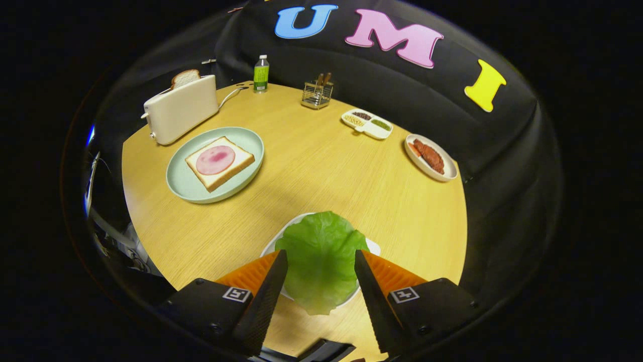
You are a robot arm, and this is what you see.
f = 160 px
Operator: From the spot at <253, 123>, how far is the spot at <457, 185>, in cm? A rough figure will do. Reply in plain English.
Robot: They're about 63 centimeters apart.
Operator: Point to a white oval plate, then give the depth in cm. (Use not visible if it's out of view.)
Robot: <430, 157>, 39 centimeters
Operator: If I drew a straight line from the spot at <419, 188> to the spot at <303, 149>, how long would it be, in cm? A rough figure will do. Reply in plain English.
Robot: ~29 centimeters
Operator: Check whether the camera can see a green label. Write 1 for yes and 0 for no.
Robot: 1
